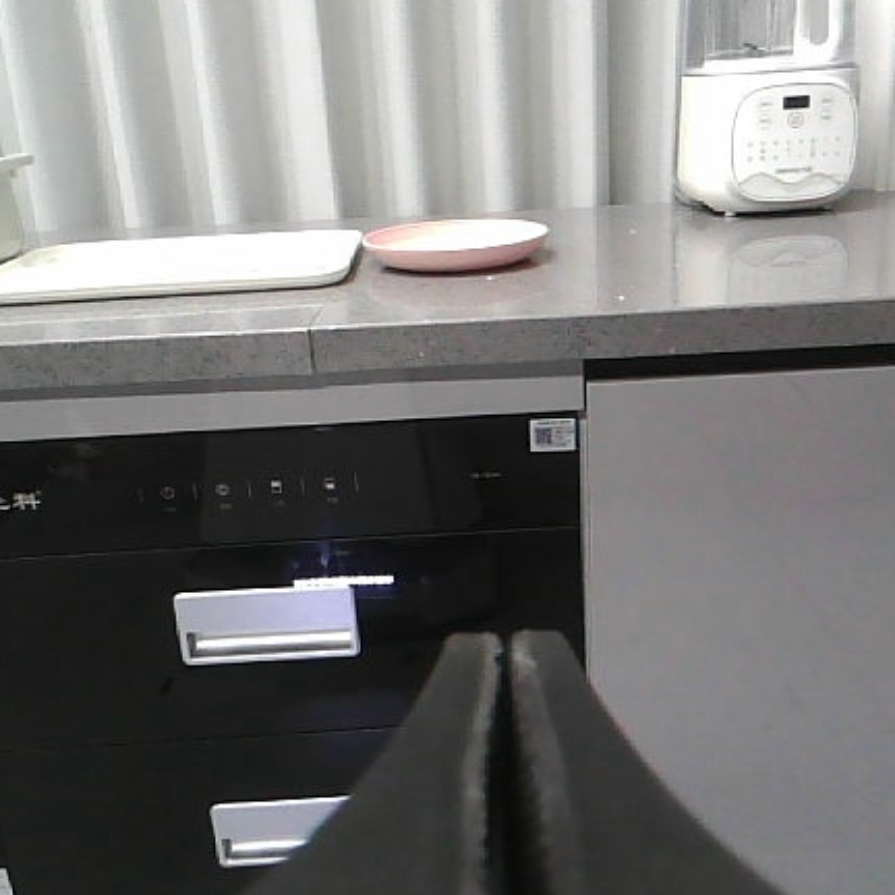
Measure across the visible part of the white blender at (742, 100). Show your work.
Physical span ≈ 20.9 cm
Edge pixels: (680, 100), (856, 100)
Apparent span = 856 − 680 = 176 px
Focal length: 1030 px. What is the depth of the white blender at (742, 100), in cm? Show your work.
Depth = focal length × physical span ÷ apparent span = 1030 × 20.9 ÷ 176 = 122.3 cm
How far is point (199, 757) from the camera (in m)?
1.01
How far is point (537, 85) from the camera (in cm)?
140.8
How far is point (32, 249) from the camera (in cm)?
127.3
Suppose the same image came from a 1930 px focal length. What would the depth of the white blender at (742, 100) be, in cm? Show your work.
Depth = focal length × physical span ÷ apparent span = 1930 × 20.9 ÷ 176 = 229.2 cm
